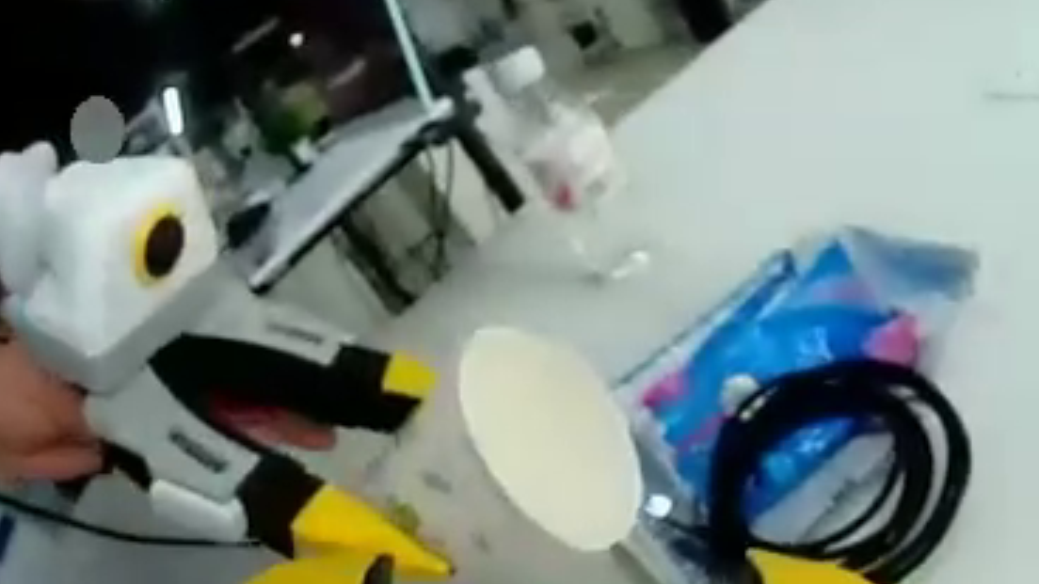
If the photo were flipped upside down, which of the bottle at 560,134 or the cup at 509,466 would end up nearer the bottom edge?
the bottle
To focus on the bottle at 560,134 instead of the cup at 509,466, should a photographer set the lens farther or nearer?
farther
